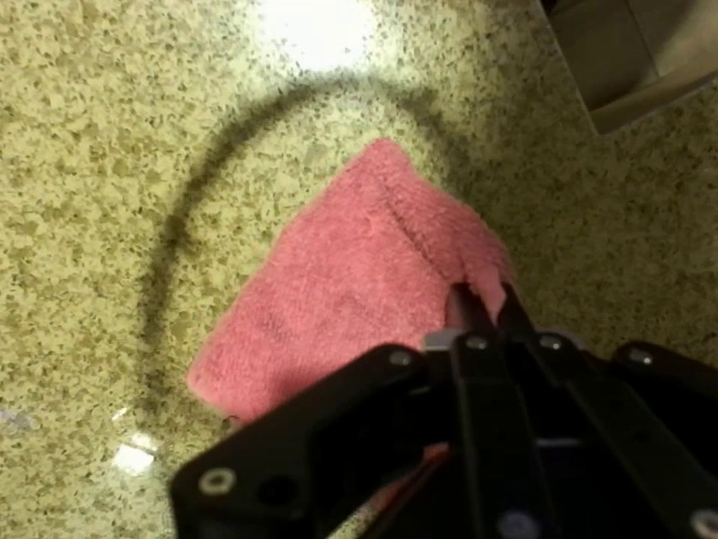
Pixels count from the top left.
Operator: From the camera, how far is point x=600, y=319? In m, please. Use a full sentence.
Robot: The distance between the lens and point x=600, y=319 is 0.286 m.
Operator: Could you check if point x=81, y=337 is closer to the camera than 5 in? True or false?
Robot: False.
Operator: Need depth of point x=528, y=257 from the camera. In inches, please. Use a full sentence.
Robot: Point x=528, y=257 lies at roughly 11.1 in from the camera.
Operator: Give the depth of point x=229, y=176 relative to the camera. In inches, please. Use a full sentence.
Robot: Looking through the camera, point x=229, y=176 is about 10.8 in away.
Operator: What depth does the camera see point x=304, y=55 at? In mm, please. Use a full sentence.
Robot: Point x=304, y=55 is at a depth of 267 mm.
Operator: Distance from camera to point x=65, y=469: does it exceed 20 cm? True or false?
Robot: True.
